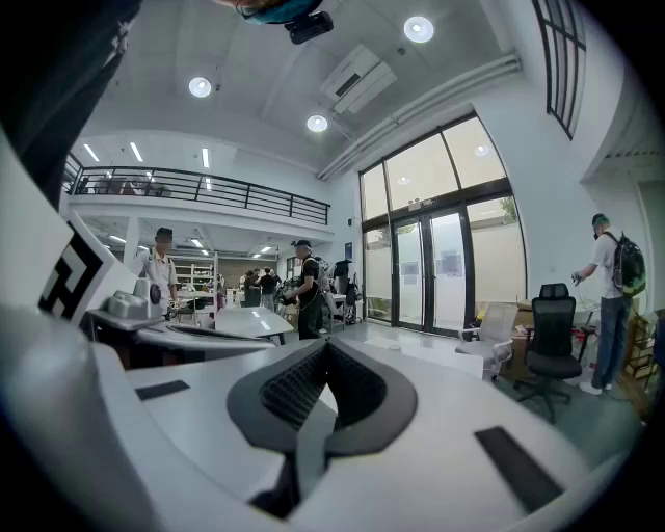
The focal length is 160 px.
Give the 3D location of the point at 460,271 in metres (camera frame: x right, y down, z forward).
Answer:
(2.378, 0.179, 2.360)

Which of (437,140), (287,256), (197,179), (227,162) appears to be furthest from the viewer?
(287,256)

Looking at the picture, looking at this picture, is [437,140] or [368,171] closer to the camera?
[437,140]

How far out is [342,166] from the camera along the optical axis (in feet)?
14.477

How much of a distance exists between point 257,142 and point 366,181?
139.61 inches

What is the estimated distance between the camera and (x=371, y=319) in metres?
3.967

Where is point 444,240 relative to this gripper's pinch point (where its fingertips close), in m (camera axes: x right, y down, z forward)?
(2.235, -0.470, 2.541)

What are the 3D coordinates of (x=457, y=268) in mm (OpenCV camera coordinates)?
(2346, 124, 2410)

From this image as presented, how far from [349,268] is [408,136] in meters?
3.678

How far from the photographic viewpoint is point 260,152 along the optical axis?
12.563 ft

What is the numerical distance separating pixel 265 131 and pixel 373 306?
6.136 metres

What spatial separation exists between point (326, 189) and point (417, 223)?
11.233ft

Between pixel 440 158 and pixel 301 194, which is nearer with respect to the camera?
pixel 440 158

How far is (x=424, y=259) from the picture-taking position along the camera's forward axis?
2.953 m

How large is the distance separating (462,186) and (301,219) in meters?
3.938

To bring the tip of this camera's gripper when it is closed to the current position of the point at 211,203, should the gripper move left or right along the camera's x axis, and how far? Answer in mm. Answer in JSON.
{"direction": "left", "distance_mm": 2773}

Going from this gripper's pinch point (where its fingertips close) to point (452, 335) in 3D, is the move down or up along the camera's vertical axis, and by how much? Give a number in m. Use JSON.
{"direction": "down", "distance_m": 1.321}

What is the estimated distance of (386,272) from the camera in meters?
3.726

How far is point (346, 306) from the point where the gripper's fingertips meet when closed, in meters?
3.888

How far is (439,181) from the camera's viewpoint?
2.680 meters

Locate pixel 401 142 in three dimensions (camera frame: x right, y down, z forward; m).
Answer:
(1.828, -3.043, 3.226)

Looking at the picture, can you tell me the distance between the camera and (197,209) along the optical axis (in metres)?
2.792

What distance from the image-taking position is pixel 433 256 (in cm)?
280.1

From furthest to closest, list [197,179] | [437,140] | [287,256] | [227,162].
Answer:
[287,256] → [227,162] → [197,179] → [437,140]

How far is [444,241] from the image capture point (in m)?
2.647

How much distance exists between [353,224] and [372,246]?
80.7 centimetres

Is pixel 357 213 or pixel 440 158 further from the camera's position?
pixel 357 213
